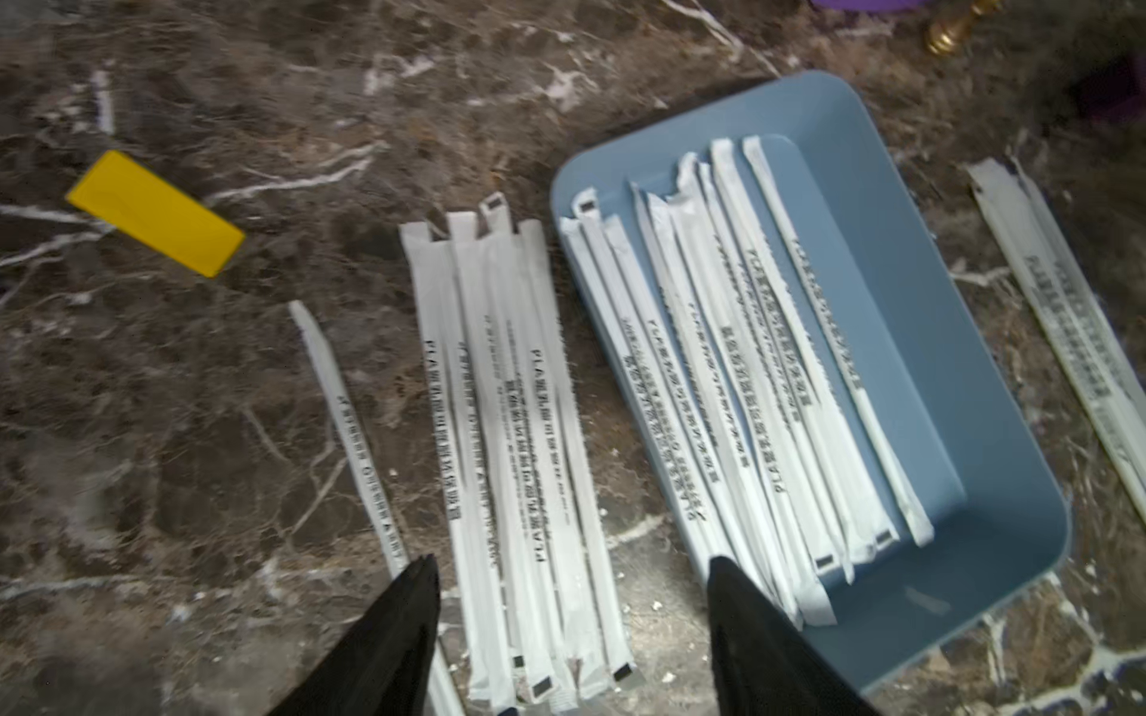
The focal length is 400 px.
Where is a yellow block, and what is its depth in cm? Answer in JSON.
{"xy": [117, 192], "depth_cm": 18.9}
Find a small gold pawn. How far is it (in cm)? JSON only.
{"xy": [949, 31], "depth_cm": 27.2}
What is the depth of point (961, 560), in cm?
21.3
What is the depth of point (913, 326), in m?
0.233
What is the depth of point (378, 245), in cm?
23.0
